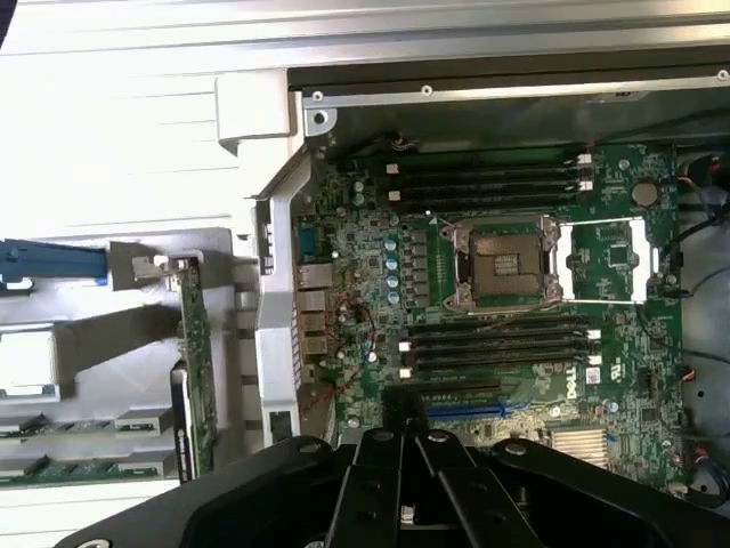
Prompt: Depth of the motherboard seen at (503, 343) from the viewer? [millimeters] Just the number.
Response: 361

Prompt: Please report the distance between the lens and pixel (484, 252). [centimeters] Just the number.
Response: 35.8

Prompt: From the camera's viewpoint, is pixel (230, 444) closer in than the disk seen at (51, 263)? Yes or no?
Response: no

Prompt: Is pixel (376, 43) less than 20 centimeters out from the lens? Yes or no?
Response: no

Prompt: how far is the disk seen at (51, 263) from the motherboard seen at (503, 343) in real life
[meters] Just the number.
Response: 0.326

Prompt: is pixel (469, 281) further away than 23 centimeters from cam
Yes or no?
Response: yes

